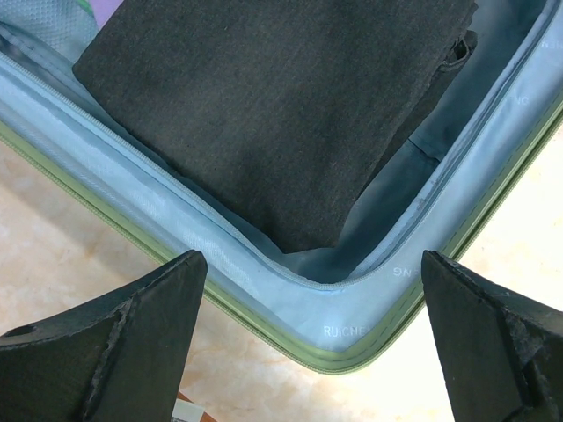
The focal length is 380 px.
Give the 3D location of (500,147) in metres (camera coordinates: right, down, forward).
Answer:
(0.159, -0.046, 0.263)

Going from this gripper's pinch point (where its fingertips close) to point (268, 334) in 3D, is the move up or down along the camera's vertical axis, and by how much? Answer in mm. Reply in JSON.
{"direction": "down", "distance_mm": 58}

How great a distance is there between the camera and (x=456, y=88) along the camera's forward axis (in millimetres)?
370

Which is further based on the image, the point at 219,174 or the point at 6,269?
the point at 6,269

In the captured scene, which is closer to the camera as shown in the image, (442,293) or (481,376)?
(481,376)

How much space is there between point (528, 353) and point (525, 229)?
13.98 inches

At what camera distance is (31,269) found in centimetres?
35.2

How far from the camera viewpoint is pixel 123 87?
269 mm

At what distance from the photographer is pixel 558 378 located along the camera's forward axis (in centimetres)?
6.3

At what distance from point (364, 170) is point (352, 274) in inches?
2.90

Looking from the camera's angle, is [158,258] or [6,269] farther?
[6,269]

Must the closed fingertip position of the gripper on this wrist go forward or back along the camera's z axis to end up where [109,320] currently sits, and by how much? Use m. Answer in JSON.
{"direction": "back", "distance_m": 0.064}

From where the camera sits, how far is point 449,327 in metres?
0.115

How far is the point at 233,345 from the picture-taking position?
355mm

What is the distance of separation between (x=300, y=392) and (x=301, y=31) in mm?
310

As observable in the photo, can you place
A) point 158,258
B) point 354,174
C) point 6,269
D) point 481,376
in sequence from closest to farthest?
1. point 481,376
2. point 158,258
3. point 354,174
4. point 6,269

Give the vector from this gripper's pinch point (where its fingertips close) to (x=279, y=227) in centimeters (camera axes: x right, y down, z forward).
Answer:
(-1.3, -0.8, 12.5)

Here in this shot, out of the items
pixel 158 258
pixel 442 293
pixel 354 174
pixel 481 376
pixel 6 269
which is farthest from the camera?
pixel 6 269

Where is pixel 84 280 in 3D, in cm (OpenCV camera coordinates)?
(-17.6, 6.3, 35.3)

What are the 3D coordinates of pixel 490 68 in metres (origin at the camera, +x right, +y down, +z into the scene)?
(0.212, -0.145, 0.367)

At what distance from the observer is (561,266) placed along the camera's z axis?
36.6cm

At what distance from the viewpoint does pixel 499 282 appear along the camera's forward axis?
36.4cm

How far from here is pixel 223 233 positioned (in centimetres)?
25.8

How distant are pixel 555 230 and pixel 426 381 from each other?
0.665ft

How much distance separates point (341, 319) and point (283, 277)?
4.8 cm

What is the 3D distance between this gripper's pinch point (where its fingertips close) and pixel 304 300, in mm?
111

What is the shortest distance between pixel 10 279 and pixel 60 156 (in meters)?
0.167
